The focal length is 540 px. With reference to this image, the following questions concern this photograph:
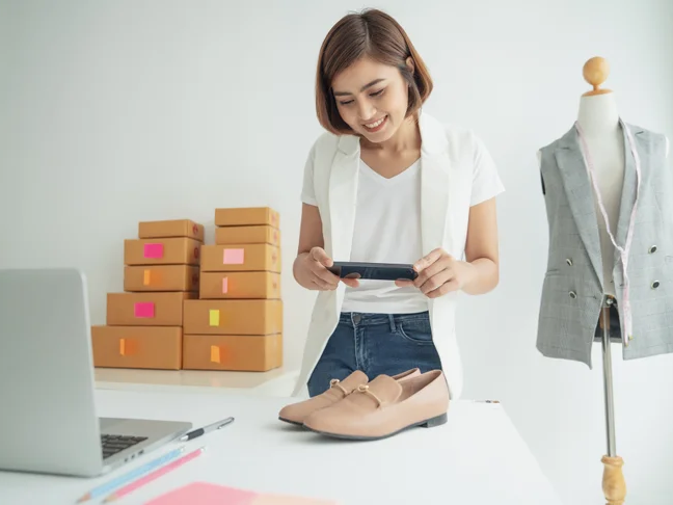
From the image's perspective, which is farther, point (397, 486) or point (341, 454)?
point (341, 454)

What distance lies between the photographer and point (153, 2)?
264 centimetres

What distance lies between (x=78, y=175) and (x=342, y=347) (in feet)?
7.05

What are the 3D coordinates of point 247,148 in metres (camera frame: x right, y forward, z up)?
(-0.40, 2.44, 0.48)

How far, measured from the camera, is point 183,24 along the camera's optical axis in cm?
258

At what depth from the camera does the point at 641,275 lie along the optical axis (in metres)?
1.46

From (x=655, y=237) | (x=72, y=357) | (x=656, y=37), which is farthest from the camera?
(x=656, y=37)

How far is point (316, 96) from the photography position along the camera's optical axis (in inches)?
46.7

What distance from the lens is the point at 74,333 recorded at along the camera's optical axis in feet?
1.52

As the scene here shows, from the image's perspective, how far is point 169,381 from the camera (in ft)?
6.16

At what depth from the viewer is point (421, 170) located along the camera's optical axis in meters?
1.16

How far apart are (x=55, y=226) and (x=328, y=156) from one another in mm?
2047

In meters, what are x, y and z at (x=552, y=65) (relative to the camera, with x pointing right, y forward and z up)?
(0.86, 2.16, 0.75)

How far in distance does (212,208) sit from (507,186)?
1.29 metres

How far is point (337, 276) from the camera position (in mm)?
1003

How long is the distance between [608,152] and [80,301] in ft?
5.07

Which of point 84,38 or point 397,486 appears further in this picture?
point 84,38

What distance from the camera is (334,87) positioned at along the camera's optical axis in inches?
44.1

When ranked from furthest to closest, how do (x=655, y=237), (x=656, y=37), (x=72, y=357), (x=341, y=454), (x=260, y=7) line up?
1. (x=260, y=7)
2. (x=656, y=37)
3. (x=655, y=237)
4. (x=341, y=454)
5. (x=72, y=357)

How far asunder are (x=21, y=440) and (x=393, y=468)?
354 mm

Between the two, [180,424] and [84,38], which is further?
[84,38]

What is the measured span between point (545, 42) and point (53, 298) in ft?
7.27

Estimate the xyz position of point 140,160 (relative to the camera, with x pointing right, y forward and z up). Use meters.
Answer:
(-0.95, 2.60, 0.45)
